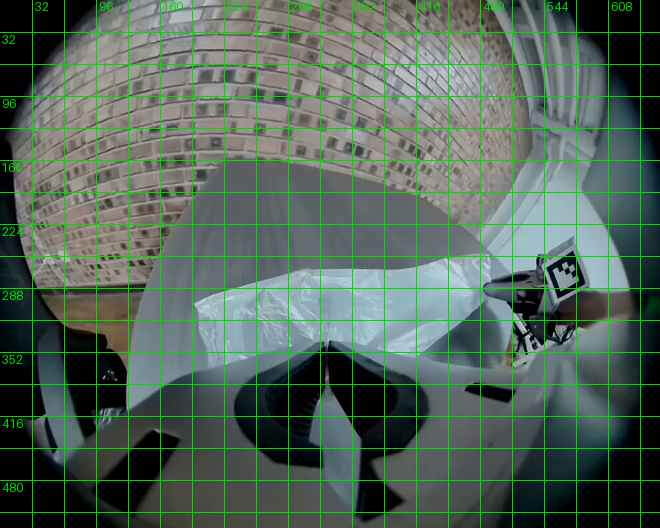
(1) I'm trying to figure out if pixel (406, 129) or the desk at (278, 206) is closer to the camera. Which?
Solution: the desk at (278, 206)
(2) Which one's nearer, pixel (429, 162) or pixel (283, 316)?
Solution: pixel (283, 316)
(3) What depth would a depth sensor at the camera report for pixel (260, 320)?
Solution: 127 mm
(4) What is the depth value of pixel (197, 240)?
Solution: 152 mm
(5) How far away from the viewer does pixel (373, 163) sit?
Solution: 670 mm
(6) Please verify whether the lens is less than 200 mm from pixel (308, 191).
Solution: no
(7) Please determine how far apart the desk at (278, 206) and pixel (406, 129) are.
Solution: 786 mm
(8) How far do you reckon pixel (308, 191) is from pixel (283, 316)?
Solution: 314 mm
